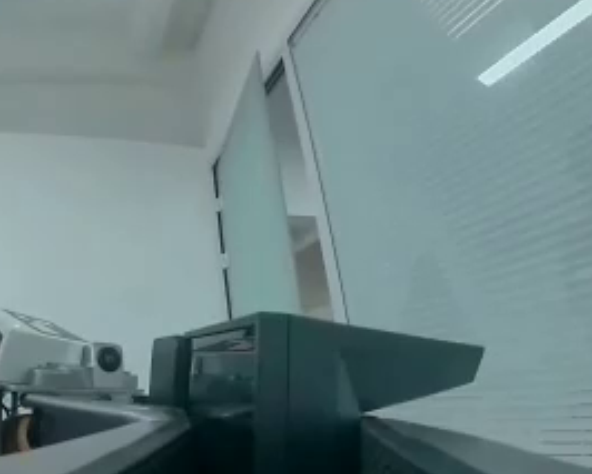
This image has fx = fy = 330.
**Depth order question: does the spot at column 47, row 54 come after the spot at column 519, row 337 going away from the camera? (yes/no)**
Yes.

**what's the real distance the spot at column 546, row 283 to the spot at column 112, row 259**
1.85 m.

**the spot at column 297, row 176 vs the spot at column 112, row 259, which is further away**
The spot at column 112, row 259.

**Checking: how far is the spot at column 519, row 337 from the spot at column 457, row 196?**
0.31 m.

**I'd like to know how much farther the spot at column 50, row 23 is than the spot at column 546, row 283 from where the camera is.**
1.35 m.

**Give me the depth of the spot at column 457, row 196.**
0.70 m.

